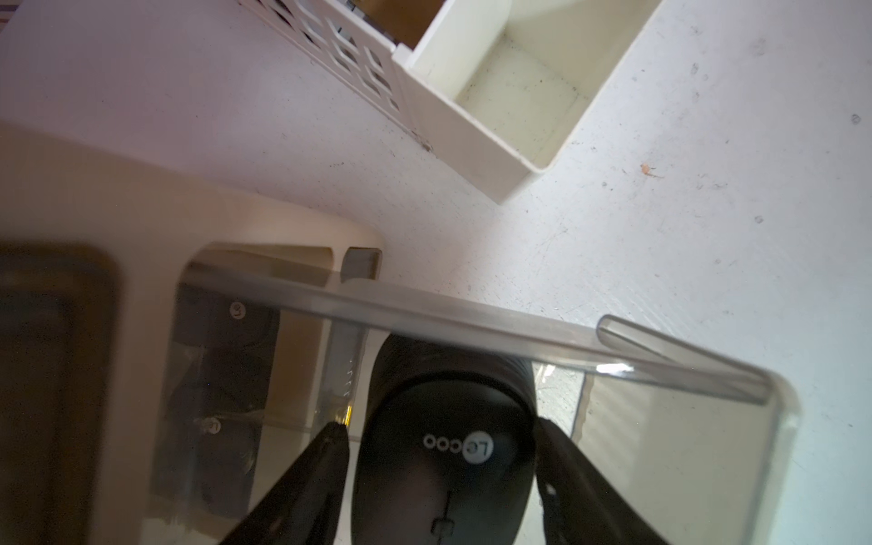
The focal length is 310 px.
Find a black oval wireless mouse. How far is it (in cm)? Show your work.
Pixel: (448, 471)
Opposite edges: (362, 438), (535, 465)
Span in pixels = √((535 − 362)² + (465 − 438)²) = 175 px
True span ≈ 5.1 cm
Distance = focal length × true span / span in pixels = 310 × 5.1 / 175 = 9.0 cm
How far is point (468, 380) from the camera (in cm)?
8.6
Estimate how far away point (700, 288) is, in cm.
19.7
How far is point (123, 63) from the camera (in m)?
0.206
